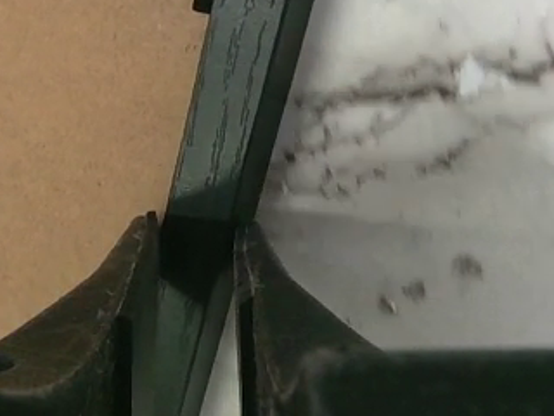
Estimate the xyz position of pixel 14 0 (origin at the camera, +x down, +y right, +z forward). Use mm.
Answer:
(-47, -60, 149)

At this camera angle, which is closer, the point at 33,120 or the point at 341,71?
the point at 341,71

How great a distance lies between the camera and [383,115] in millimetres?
136

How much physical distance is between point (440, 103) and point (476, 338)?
4.9 cm

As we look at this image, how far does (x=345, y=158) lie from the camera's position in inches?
5.58

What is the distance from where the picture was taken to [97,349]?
0.080 metres

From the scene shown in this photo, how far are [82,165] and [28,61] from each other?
2.7 centimetres

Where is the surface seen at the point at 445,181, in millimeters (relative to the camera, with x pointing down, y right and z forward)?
(-5, 33, 135)

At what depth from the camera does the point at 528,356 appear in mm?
36

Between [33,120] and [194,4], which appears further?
[33,120]

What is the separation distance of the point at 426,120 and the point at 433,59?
1.2cm

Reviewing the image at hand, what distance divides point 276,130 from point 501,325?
0.195 feet

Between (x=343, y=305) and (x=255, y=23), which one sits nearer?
(x=255, y=23)

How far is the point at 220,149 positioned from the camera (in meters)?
0.139

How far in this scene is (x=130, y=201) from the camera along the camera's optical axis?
15.3 cm

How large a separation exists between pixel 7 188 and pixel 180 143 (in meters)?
0.053

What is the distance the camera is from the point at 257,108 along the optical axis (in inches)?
5.25

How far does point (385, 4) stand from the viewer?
129 mm

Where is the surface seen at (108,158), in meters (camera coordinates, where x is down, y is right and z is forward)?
(-0.011, -0.038, 0.152)

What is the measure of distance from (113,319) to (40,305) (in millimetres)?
93

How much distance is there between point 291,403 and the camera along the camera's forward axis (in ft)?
0.140
